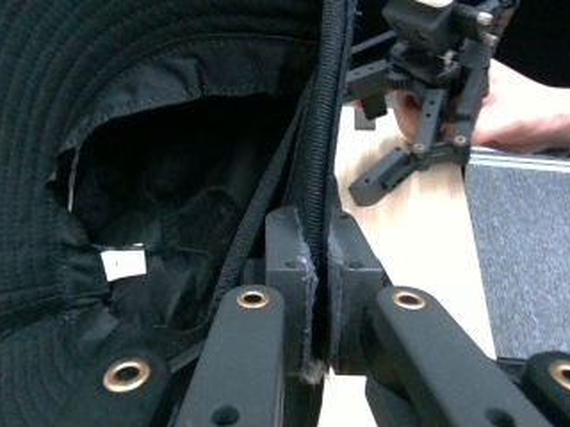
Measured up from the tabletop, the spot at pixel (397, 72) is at 10cm.
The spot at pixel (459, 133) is 9cm above the tabletop.
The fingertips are 15cm off the tabletop.
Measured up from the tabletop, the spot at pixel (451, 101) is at 10cm.
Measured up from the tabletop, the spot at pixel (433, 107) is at 10cm.
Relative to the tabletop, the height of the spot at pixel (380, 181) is 8cm.
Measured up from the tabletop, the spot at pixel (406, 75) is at 10cm.
